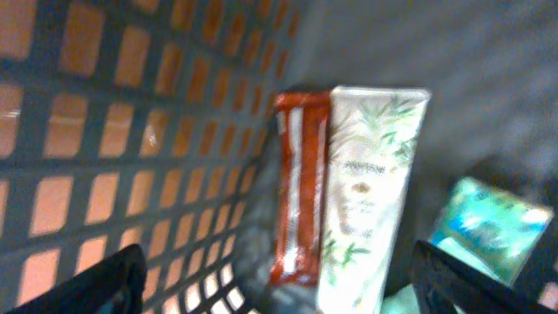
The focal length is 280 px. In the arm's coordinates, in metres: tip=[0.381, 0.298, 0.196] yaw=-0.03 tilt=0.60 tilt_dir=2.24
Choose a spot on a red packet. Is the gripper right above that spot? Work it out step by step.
Red packet: pixel (301, 183)
Where the gripper would land: (349, 200)
Gap right in the image ~ -0.043 m
Gap up in the image ~ 0.011 m
Image right, in the arm's axes = (cos(yaw), sin(yaw)) = (cos(-0.03), sin(-0.03)) = (1.000, -0.030)
Image up, in the arm's axes = (-sin(yaw), cos(yaw)) = (0.030, 1.000)
Move = gap right * image right + gap up * image up = -0.043 * (1.000, -0.030) + 0.011 * (0.030, 1.000) = (-0.043, 0.012) m
Target = tip + move = (0.381, 0.298) + (-0.043, 0.012) = (0.338, 0.310) m
Distance to move = sqrt((-0.043)**2 + 0.012**2) = 0.045 m
Lined up (within 0.02 m)? 0.045 >= 0.02, so no
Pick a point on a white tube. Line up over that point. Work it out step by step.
White tube: pixel (366, 192)
Where the gripper would land: (349, 200)
Gap right in the image ~ 0.013 m
Gap up in the image ~ 0.007 m
Image right, in the arm's axes = (cos(yaw), sin(yaw)) = (cos(-0.03), sin(-0.03)) = (1.000, -0.030)
Image up, in the arm's axes = (-sin(yaw), cos(yaw)) = (0.030, 1.000)
Move = gap right * image right + gap up * image up = 0.013 * (1.000, -0.030) + 0.007 * (0.030, 1.000) = (0.013, 0.007) m
Target = tip + move = (0.381, 0.298) + (0.013, 0.007) = (0.394, 0.305) m
Distance to move = sqrt(0.013**2 + 0.007**2) = 0.015 m
Lined up already (within 0.02 m)? 0.015 < 0.02, so yes
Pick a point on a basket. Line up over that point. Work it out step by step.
Basket: pixel (131, 131)
Where the gripper would land: (349, 200)
Gap right in the image ~ -0.094 m
Gap up in the image ~ 0.047 m
Image right, in the arm's axes = (cos(yaw), sin(yaw)) = (cos(-0.03), sin(-0.03)) = (1.000, -0.030)
Image up, in the arm's axes = (-sin(yaw), cos(yaw)) = (0.030, 1.000)
Move = gap right * image right + gap up * image up = -0.094 * (1.000, -0.030) + 0.047 * (0.030, 1.000) = (-0.093, 0.050) m
Target = tip + move = (0.381, 0.298) + (-0.093, 0.050) = (0.288, 0.348) m
Distance to move = sqrt((-0.093)**2 + 0.050**2) = 0.106 m
Lined up already (within 0.02 m)? 0.106 >= 0.02, so no
